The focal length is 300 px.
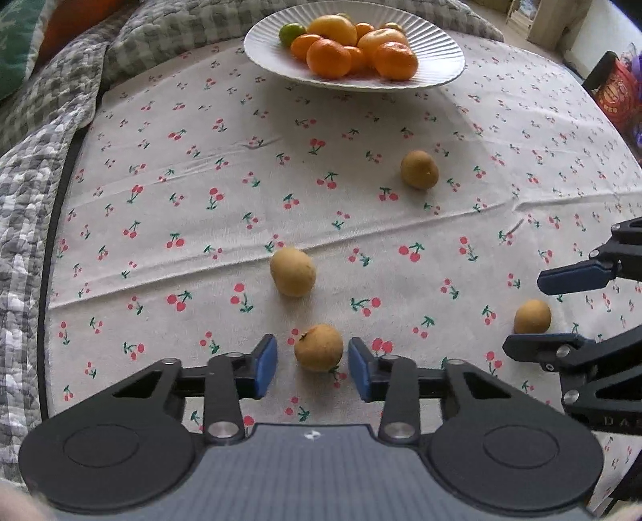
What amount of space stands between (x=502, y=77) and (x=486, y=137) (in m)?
0.169

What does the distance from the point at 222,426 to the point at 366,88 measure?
21.3 cm

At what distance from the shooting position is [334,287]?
7.02 inches

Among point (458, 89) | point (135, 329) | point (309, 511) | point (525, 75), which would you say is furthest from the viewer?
point (525, 75)

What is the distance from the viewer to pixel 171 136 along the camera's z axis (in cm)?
22.8

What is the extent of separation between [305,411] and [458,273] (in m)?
0.128

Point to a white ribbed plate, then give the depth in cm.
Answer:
(441, 72), 20.1 cm

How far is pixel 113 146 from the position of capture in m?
0.230

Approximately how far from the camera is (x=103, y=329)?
17.1 cm

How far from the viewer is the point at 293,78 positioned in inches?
7.33

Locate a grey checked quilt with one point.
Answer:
(35, 168)

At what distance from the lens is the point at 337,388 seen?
0.158m

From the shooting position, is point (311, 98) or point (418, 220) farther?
point (311, 98)

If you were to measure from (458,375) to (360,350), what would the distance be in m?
0.050

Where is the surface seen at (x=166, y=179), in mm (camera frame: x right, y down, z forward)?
(-116, -75, 211)

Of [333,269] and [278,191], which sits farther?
[278,191]

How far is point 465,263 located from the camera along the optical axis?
0.181 meters

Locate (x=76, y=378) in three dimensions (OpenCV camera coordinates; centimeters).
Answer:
(-17.2, 7.6, 15.8)

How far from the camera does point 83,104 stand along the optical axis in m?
0.220
